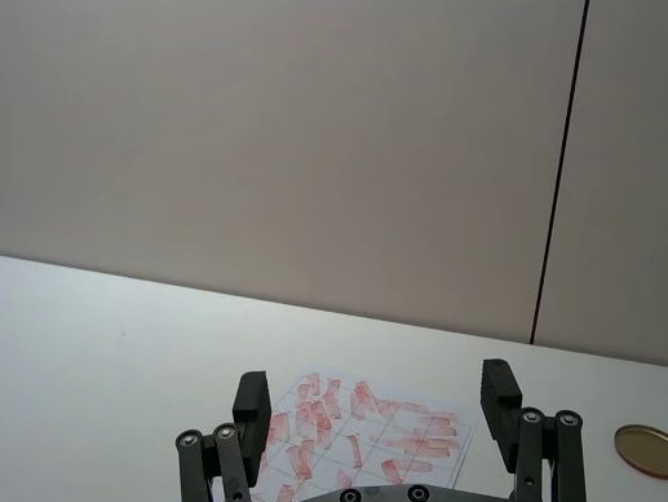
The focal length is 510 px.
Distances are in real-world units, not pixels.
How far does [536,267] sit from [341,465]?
33.3 centimetres

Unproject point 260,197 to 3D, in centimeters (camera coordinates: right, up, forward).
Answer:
(-10.1, 7.4, 71.1)

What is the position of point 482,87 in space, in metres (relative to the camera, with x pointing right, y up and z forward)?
(0.166, 0.182, 0.557)

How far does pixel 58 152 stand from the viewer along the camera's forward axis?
81.0 centimetres

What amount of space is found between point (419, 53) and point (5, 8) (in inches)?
23.69

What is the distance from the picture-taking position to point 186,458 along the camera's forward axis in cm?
13.8

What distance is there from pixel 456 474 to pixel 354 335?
247 mm

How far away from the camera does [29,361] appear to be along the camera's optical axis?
2.058 feet

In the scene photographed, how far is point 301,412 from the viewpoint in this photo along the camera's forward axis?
0.53 metres

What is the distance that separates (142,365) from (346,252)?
291 millimetres

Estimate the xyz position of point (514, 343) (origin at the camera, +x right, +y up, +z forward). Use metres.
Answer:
(0.234, -0.120, 0.647)

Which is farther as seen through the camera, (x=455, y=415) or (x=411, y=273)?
(x=411, y=273)

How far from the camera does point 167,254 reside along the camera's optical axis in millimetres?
810

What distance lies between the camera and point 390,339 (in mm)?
661

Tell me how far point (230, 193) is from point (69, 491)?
409 mm

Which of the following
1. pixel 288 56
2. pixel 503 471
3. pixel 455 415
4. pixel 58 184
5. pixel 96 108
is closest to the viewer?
pixel 503 471

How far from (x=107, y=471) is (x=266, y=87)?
46.0 cm

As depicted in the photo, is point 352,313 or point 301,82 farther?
point 352,313

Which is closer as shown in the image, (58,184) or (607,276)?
(607,276)

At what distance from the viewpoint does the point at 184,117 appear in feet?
2.32

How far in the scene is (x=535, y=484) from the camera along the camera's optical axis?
12.0 cm

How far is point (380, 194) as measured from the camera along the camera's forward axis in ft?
2.13

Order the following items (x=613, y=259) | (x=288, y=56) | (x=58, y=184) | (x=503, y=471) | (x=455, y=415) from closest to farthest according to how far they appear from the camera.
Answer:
(x=503, y=471) → (x=455, y=415) → (x=613, y=259) → (x=288, y=56) → (x=58, y=184)
